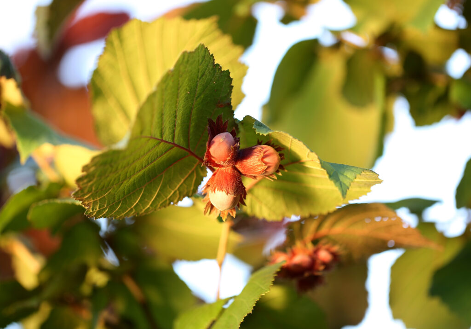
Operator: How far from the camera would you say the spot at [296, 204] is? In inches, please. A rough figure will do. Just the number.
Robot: 14
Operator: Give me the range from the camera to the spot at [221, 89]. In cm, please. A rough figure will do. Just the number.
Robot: 31
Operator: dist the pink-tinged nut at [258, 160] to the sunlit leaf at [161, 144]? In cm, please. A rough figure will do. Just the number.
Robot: 5
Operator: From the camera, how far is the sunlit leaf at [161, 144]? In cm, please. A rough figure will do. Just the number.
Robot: 32
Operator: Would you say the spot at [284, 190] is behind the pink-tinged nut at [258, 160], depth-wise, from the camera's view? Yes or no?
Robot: yes
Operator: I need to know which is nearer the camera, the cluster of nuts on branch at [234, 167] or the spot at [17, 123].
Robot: cluster of nuts on branch at [234, 167]
